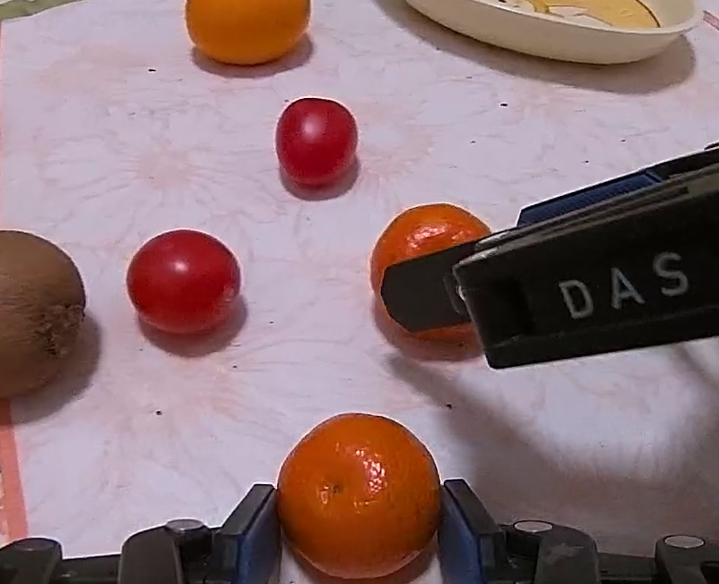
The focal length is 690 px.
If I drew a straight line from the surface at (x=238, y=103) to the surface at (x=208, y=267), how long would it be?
4.9 inches.
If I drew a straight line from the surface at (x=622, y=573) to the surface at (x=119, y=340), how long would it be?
6.2 inches.
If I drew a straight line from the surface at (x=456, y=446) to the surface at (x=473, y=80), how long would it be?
7.8 inches.
